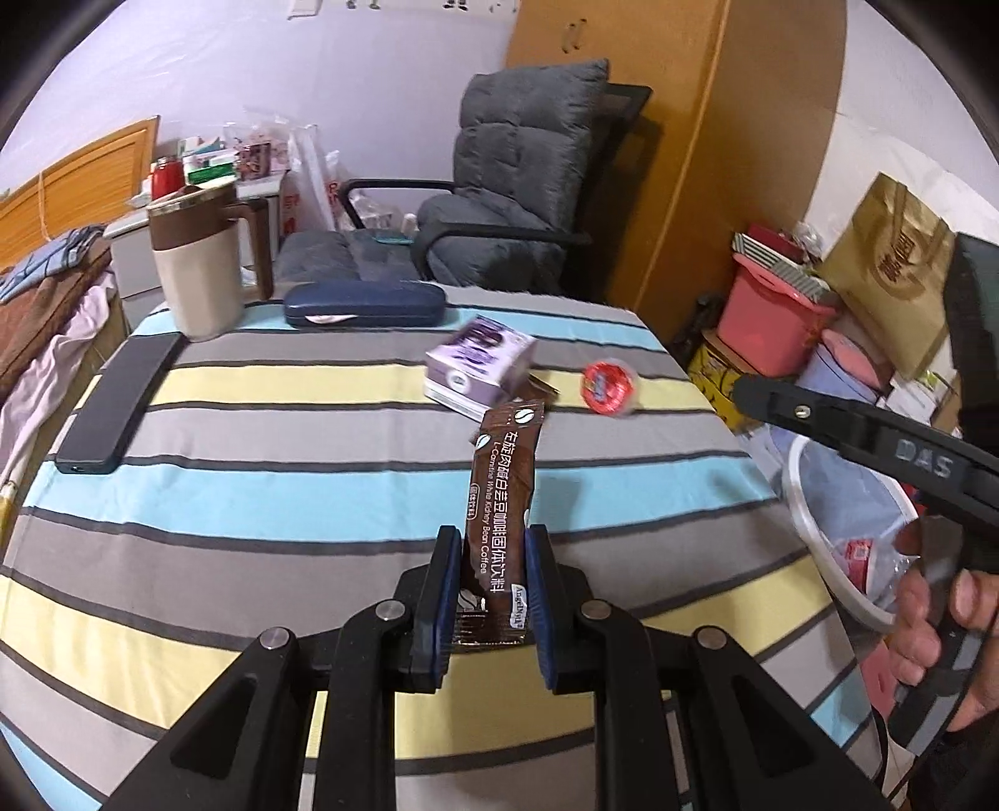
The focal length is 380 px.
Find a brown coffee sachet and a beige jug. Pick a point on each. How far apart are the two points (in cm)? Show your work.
Brown coffee sachet: at (501, 488), depth ≈ 13.0 cm
Beige jug: at (203, 310), depth ≈ 24.4 cm
Gap in the image plane ≈ 28.0 cm
Depth gap = 24.4 − 13.0 = 11.4 cm
Distance = √(gap in the image plane² + depth gap²) = √(28.0² + 11.4²) = 30.2 cm
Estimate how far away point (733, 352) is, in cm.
70.6
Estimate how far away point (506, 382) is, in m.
0.238
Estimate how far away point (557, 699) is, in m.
0.134
